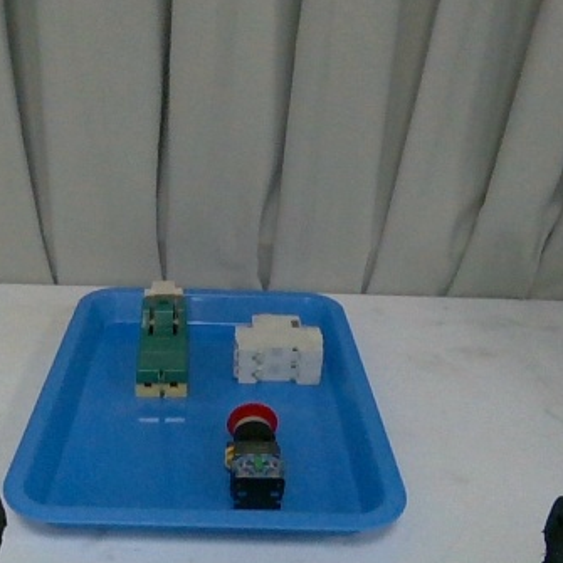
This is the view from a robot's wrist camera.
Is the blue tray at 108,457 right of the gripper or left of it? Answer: left
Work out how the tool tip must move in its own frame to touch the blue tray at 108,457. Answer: 8.0 cm to the left; 25.7 cm down; 32.3 cm forward
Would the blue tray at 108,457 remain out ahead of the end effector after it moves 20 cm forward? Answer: yes
